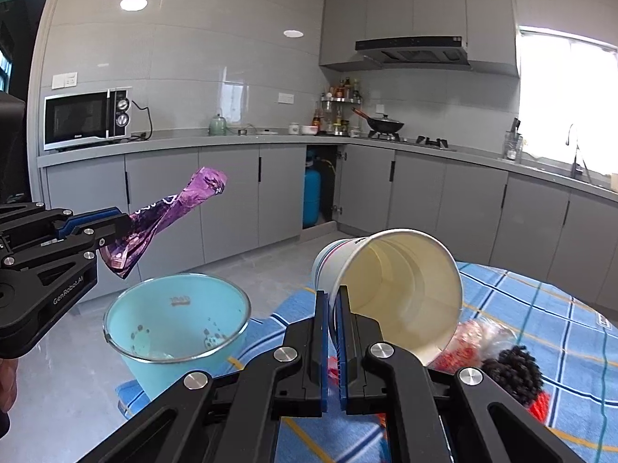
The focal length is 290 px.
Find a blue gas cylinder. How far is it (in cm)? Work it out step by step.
Location: (312, 196)
Opposite edges: (310, 226), (312, 168)
Span in pixels = sqrt((312 - 310)^2 + (226 - 168)^2) = 58 px
True span ≈ 45.9 cm
Distance = focal length * true span / span in pixels = 290 * 45.9 / 58 = 229.5 cm
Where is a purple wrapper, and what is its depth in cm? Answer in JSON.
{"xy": [167, 210], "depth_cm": 20.9}
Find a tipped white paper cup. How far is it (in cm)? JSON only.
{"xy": [395, 286], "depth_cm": 16.9}
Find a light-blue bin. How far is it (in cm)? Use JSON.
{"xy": [176, 329], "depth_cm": 44.7}
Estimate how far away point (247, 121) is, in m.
2.118
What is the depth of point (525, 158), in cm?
182.6
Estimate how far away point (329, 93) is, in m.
2.598
